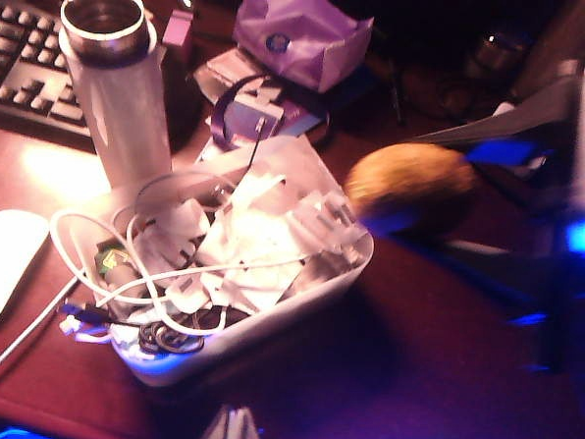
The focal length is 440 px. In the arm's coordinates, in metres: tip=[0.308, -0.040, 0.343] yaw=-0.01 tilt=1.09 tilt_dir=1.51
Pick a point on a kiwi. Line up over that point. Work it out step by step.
Kiwi: at (407, 186)
Going straight down, the gripper lands: below the picture
Offset right in the picture ≈ 0.082 m
Offset up in the picture ≈ 0.132 m
Picture right, in the arm's axes = (cos(yaw), sin(yaw)) = (cos(-0.01), sin(-0.01)) = (1.000, -0.010)
Picture up, in the arm's axes = (-sin(yaw), cos(yaw)) = (0.010, 1.000)
Move = offset right × picture right + offset up × picture up = 0.082 × (1.000, -0.010) + 0.132 × (0.010, 1.000) = (0.083, 0.131) m
New position = tip + move = (0.308, -0.040) + (0.083, 0.131) = (0.391, 0.091) m
Length of the move = √(0.083² + 0.131²) = 0.155 m
Lined up already (within 0.02 m)? 0.155 ≥ 0.02, so no
